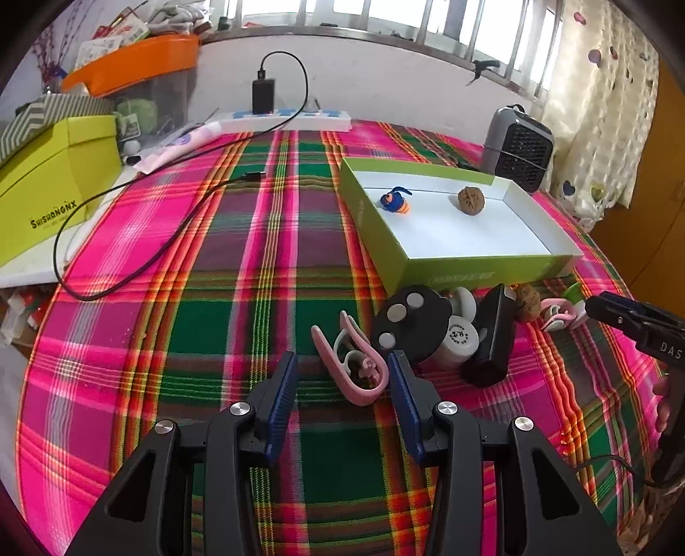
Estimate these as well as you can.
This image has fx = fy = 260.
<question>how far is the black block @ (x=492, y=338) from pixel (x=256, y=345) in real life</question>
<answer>128 millimetres.</answer>
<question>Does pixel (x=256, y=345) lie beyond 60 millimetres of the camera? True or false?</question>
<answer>True.</answer>
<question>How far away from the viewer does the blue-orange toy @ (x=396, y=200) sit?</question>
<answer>219 millimetres.</answer>
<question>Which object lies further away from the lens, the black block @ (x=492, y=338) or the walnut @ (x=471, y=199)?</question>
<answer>The walnut.</answer>
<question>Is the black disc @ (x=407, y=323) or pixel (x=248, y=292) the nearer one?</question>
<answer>The black disc @ (x=407, y=323).</answer>
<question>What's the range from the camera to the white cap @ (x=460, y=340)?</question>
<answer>130 millimetres.</answer>
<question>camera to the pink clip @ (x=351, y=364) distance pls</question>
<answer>129 millimetres.</answer>
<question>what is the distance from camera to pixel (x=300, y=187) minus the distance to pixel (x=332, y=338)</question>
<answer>97 millimetres.</answer>
